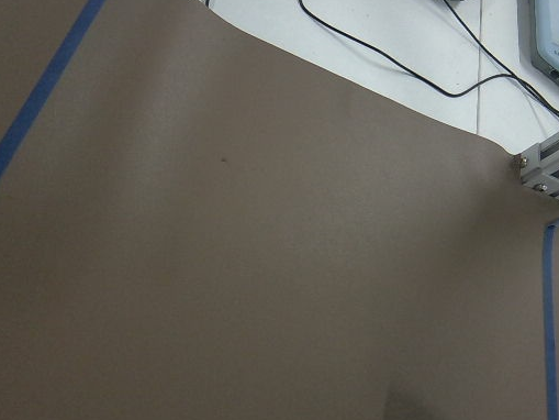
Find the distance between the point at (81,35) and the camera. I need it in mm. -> Maybe 346mm.
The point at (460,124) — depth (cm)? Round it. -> Looks like 61cm.
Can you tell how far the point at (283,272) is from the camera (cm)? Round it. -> It's about 33cm away.
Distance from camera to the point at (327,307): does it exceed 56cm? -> no
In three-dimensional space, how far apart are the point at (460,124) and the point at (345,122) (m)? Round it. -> They're about 0.27m apart.
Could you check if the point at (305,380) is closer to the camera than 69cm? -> yes
